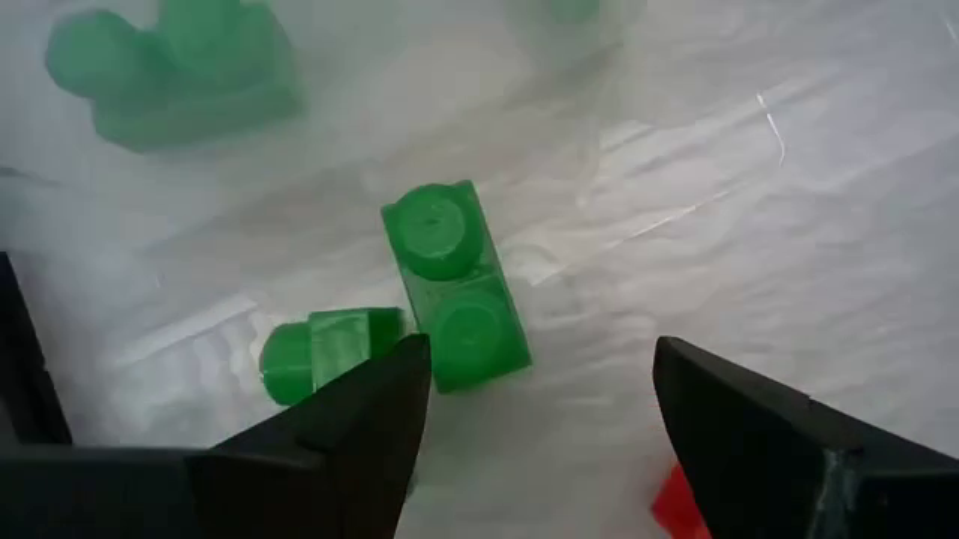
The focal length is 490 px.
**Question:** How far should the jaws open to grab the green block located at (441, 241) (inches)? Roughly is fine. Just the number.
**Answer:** 1

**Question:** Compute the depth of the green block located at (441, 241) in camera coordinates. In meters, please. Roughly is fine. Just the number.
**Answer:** 0.14

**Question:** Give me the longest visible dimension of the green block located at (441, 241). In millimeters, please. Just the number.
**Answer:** 60

